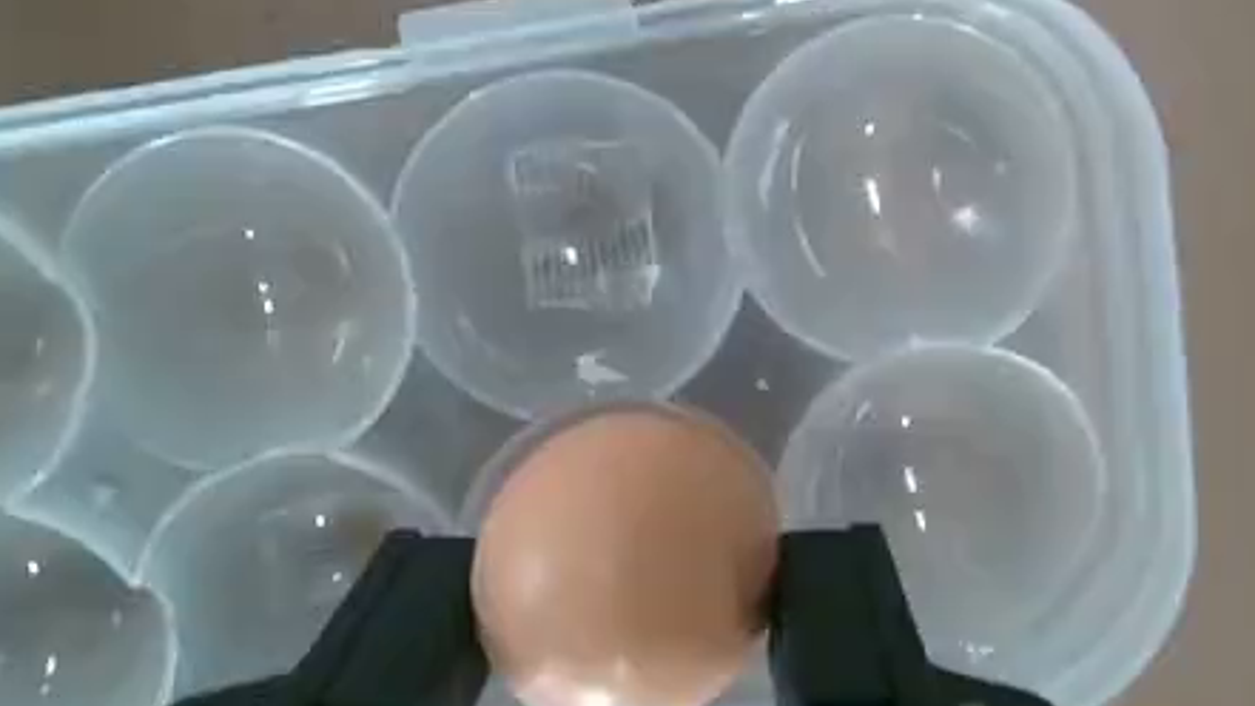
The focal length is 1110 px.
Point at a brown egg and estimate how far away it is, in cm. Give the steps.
Location: (630, 539)
Endpoints: (480, 546), (766, 594)
Span in pixels = √((766 - 480)² + (594 - 546)²) = 290 px
Actual span ≈ 3.4 cm
Depth = focal length · actual span / span in pixels = 1110 · 3.4 / 290 = 13.0 cm
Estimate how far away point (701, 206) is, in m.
0.161
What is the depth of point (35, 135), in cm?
14.8
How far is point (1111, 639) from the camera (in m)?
0.158
